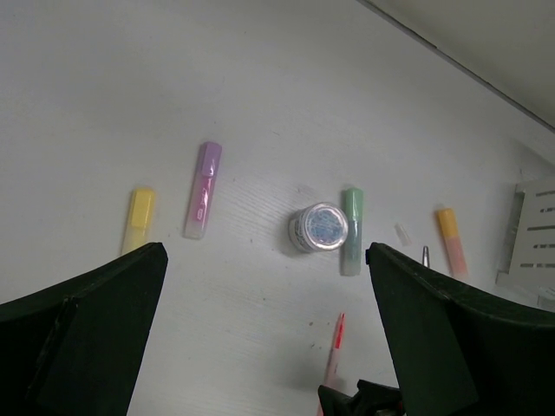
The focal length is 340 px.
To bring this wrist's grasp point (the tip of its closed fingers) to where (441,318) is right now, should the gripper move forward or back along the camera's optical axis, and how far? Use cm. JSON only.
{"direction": "back", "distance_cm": 6.5}

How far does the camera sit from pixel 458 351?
0.251 feet

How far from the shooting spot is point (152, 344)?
37.0 centimetres

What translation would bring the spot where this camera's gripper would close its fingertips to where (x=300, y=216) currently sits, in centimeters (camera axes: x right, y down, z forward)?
(3.1, -1.2, 26.2)

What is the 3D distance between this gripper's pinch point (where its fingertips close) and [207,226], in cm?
27.0

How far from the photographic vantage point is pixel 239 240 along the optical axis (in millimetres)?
418

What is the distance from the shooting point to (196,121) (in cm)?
42.1

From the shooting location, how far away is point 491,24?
522 millimetres

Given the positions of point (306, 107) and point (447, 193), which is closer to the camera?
point (306, 107)

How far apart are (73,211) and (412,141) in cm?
47.4

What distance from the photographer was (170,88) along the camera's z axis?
41.5 centimetres

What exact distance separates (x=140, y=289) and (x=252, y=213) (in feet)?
1.008

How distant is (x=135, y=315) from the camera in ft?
0.391

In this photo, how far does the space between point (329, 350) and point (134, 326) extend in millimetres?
365

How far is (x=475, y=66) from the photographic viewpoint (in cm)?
60.1

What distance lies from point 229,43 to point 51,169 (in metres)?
0.268

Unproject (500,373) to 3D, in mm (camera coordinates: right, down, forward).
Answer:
(41, 30, 62)

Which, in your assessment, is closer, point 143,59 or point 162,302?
point 162,302

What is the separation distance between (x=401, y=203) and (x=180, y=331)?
352 millimetres

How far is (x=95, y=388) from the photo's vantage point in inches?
3.69

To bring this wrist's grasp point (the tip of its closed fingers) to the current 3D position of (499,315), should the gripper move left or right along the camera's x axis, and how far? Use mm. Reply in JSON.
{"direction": "right", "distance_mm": 51}

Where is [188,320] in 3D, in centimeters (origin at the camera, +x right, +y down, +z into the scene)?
(-10.4, 12.2, 38.6)

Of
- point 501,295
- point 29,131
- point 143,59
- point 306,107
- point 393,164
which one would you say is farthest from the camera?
point 501,295

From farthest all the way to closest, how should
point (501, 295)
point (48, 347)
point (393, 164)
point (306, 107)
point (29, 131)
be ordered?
point (501, 295) → point (393, 164) → point (306, 107) → point (29, 131) → point (48, 347)

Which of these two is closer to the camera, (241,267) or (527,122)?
(241,267)

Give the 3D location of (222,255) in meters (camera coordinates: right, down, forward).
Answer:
(-0.069, 0.051, 0.408)

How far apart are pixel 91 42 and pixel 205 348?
381 millimetres
